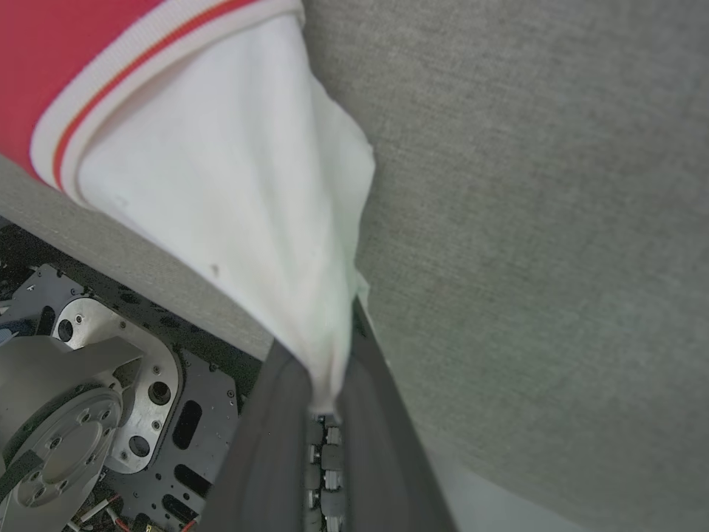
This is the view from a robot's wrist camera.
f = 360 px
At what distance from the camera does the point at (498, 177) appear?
Its depth is about 11.3 cm.
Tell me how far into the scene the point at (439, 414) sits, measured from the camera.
Close to 14.3 cm.
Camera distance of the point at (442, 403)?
Somewhere near 14.1 cm.
